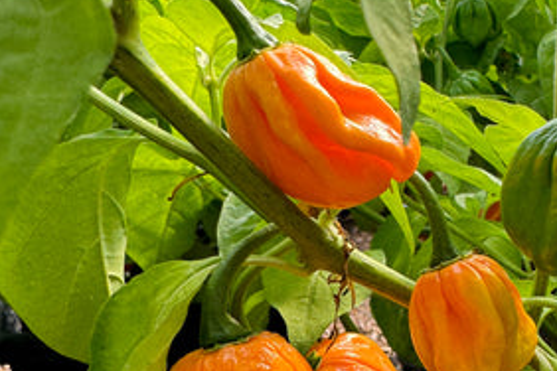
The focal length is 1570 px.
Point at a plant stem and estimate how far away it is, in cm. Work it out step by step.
Position in the image: (253, 178)
Endpoints: (115, 52), (403, 304)
Apparent size = sqrt((403 - 115)^2 + (304 - 52)^2) = 383 px
Physical size ≈ 8.9 cm
Depth = focal length * physical size / apparent size = 1570 * 8.9 / 383 = 36.5 cm
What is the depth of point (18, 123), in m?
0.248
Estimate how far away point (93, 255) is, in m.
0.399
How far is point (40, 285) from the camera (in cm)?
40.0
